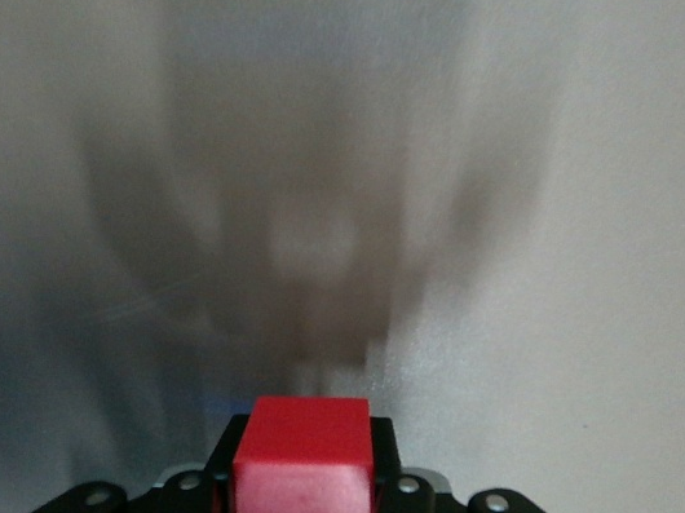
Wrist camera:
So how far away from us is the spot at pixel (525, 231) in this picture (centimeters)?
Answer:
16.2
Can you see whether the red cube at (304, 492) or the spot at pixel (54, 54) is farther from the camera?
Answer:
spot at pixel (54, 54)
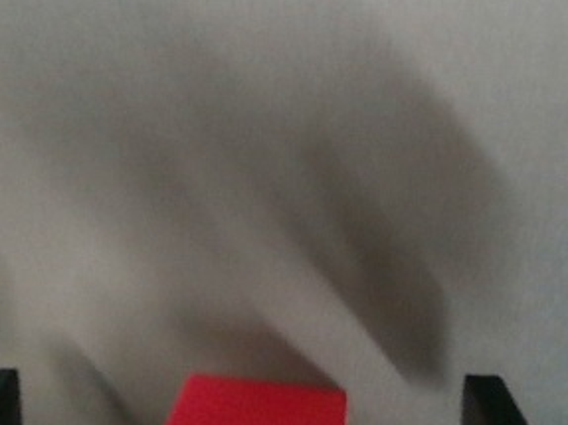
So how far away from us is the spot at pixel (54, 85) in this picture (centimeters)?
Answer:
14.1
